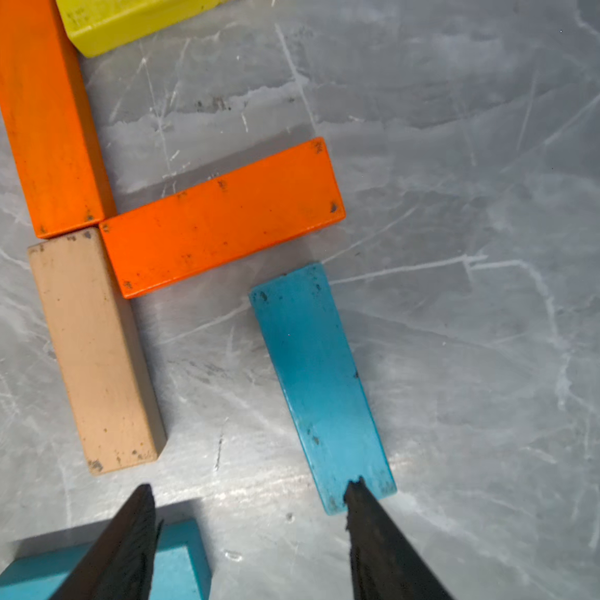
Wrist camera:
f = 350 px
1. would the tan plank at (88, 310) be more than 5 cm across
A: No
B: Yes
A
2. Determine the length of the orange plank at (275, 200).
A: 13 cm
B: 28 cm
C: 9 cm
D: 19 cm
C
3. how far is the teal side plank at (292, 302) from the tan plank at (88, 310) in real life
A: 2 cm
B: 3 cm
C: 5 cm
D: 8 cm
D
